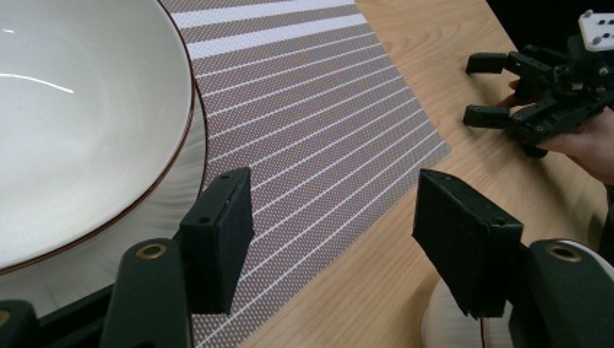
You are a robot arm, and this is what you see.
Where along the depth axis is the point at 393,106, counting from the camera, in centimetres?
Around 28.3 cm
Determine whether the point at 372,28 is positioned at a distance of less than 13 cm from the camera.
No
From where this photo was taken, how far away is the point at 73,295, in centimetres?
Around 11.7 cm
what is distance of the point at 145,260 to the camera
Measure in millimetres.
Around 64 mm
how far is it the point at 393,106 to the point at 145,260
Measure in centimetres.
Around 25.8 cm
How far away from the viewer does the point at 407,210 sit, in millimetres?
Around 246 mm
